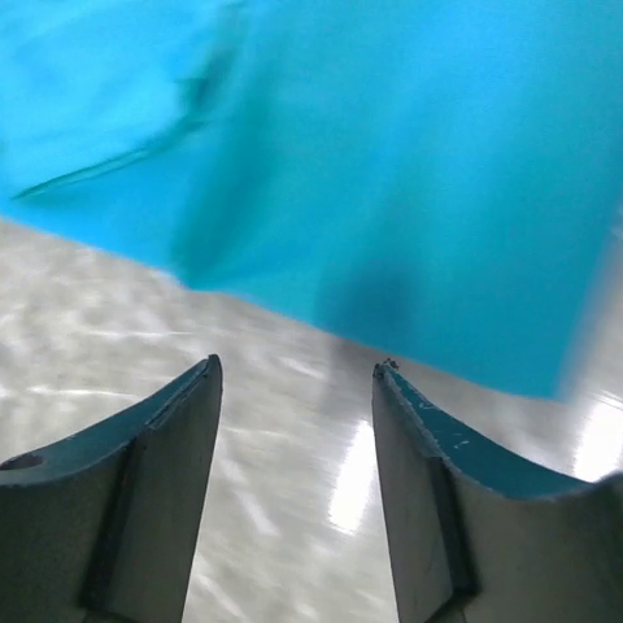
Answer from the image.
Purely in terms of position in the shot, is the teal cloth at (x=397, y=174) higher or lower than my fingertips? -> Higher.
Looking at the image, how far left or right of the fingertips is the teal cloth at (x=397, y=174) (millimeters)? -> Right 42 mm.
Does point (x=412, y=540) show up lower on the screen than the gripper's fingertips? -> Yes.
